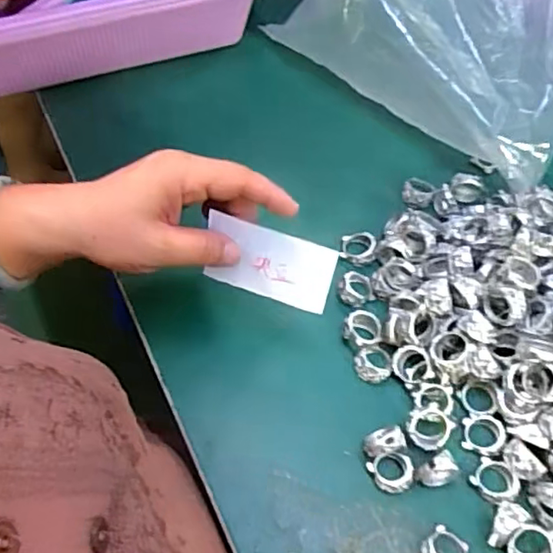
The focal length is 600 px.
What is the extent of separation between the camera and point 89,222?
32.0cm

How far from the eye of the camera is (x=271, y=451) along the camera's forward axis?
0.367m

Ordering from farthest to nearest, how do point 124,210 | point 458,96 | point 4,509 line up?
1. point 458,96
2. point 124,210
3. point 4,509

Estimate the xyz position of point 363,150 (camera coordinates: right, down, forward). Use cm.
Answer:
(7.3, -10.6, 50.2)

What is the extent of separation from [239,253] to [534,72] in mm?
257

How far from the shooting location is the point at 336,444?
0.371 meters

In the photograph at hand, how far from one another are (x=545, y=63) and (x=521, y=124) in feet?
0.144

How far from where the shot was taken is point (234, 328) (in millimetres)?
416

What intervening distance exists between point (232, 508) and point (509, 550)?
15.4 cm

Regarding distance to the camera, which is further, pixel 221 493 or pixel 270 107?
pixel 270 107

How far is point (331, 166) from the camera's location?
0.509 metres

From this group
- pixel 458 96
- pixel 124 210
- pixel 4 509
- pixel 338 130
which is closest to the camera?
pixel 4 509

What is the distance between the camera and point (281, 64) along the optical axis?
536 millimetres

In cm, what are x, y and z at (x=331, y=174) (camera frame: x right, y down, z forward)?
(4.6, -8.6, 50.8)

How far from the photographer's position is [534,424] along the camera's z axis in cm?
35.7

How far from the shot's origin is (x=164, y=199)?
12.76 inches

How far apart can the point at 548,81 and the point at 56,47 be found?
14.42 inches

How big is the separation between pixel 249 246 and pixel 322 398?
112 mm

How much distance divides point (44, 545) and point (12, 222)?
0.187 meters

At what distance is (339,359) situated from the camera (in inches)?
15.79

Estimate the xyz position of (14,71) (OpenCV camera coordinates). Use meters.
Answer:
(-0.209, -0.164, 0.469)

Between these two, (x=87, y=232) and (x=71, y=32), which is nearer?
(x=87, y=232)

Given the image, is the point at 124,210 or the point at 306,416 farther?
the point at 306,416
